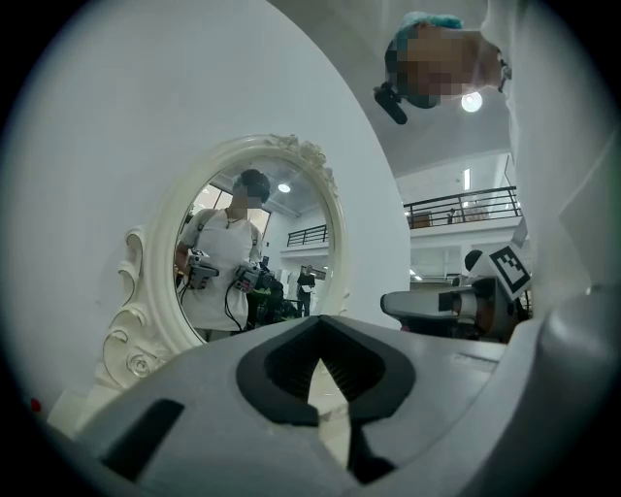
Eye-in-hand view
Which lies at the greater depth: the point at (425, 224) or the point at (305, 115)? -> The point at (425, 224).
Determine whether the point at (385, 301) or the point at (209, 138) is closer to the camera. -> The point at (385, 301).
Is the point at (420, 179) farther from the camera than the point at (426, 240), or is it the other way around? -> The point at (420, 179).
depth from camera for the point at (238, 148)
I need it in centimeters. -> 27.8 cm.
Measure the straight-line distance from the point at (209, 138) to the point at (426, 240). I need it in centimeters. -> 385.0 cm.
